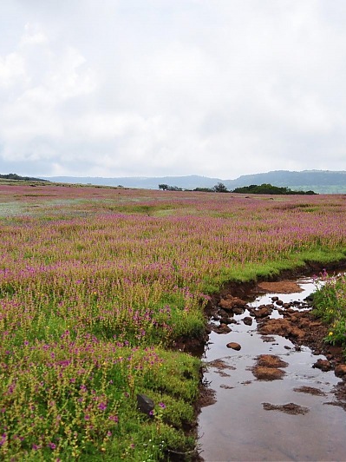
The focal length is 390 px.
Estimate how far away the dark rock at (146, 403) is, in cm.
567.2
